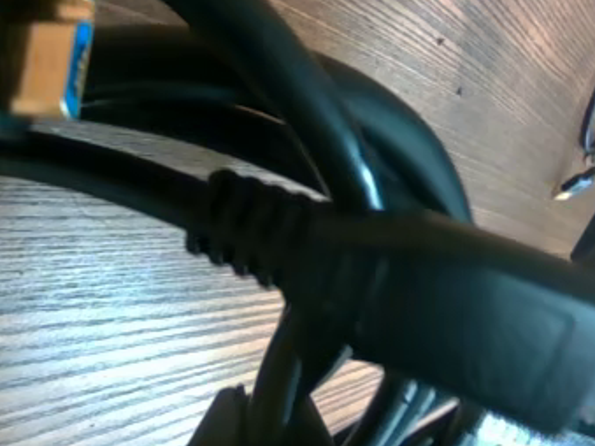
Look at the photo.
How far back from the lens is the point at <548, 422>, in cm? Round it. Leave out the unit. -> 7
Given 3 centimeters, is the point at <313, 220> nearer the camera than that? Yes or no? -> No
Say how far the point at <548, 422> is from the point at <313, 220>. Measure in cm. Round it. Leave out the unit. -> 4
Distance from the point at <158, 264> to the point at <581, 359>, in cm? Round it. Leave out the unit. -> 12
Is the point at <158, 264> located more distant from the camera compared to the point at <487, 295>? Yes or no? -> Yes
The point at <267, 406> is how far from the point at <487, 295>, in cm? Round it. Leave out the unit. -> 3
Camera distance of the point at <439, 362>, in cm? Round it. Leave out the unit. -> 7
